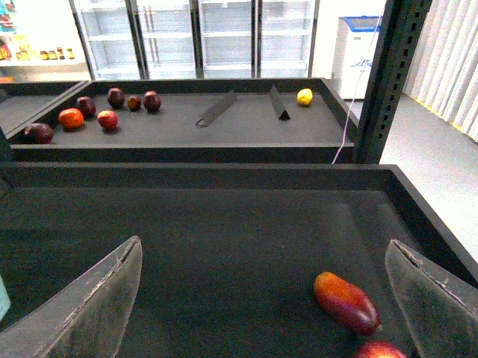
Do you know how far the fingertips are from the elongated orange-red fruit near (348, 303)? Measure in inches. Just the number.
17.6
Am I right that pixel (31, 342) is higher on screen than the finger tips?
no
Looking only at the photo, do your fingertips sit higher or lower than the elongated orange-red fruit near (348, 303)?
higher
